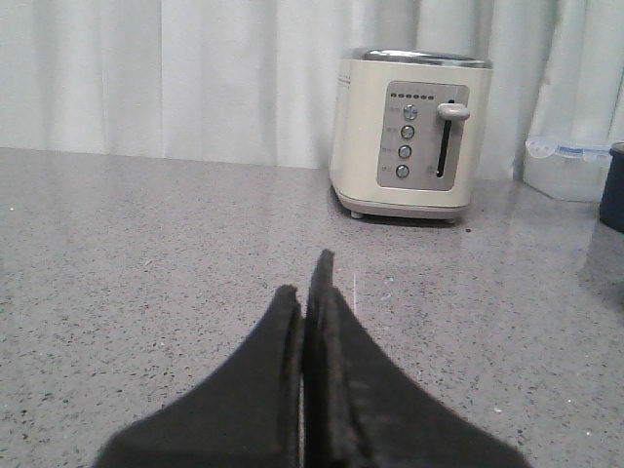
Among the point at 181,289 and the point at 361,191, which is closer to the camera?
the point at 181,289

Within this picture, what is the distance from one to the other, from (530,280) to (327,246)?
17.9cm

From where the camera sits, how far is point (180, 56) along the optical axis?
704 millimetres

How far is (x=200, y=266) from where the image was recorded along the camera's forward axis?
0.393 m

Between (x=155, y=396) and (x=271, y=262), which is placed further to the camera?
(x=271, y=262)

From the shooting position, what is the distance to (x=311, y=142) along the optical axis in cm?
75.8

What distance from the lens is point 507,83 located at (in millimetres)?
731

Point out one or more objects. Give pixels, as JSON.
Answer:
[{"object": "clear plastic container", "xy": [568, 166]}]

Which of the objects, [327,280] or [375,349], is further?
[327,280]

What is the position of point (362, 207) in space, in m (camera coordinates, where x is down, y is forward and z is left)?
(-0.008, 0.516, -0.054)

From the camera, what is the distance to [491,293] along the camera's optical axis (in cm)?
38.2

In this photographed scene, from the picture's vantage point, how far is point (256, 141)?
75.3 centimetres

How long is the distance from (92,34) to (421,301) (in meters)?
0.607

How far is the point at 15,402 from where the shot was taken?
0.774 ft

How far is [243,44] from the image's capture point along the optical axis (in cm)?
70.3

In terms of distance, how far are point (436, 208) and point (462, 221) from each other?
0.201 feet

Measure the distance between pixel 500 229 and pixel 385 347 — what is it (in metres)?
0.295

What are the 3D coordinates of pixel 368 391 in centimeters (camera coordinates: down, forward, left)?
(2.6, 7.0, -0.8)
